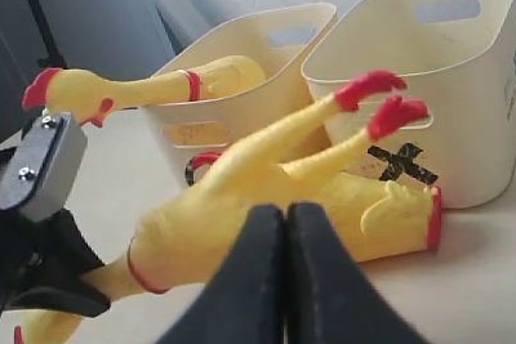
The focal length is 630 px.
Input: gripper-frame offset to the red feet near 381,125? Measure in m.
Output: right: 0.060 metres, down: 0.089 metres, forward: 0.255 metres
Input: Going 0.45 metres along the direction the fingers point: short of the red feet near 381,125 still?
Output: no
